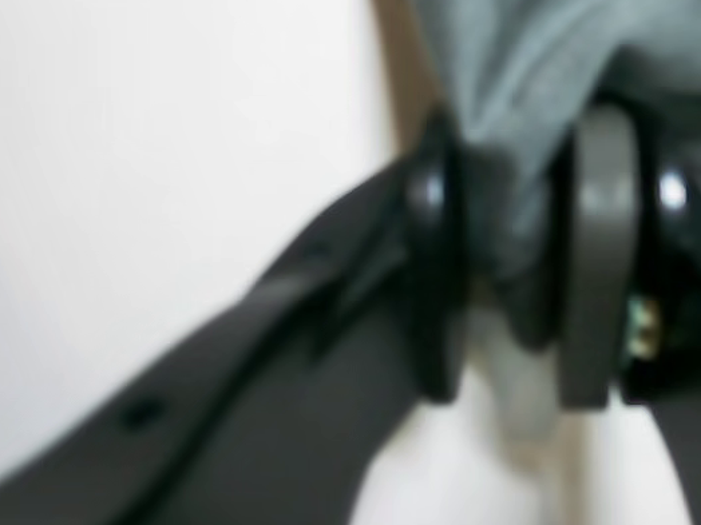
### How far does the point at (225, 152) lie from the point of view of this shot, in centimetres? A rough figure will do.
12 centimetres

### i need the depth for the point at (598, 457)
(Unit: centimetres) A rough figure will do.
12 centimetres

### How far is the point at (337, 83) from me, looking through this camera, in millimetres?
115 millimetres

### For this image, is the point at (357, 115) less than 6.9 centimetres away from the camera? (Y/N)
N

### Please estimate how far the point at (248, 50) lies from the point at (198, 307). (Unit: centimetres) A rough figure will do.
4 centimetres

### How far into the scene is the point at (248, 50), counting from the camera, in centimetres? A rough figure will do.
12 centimetres

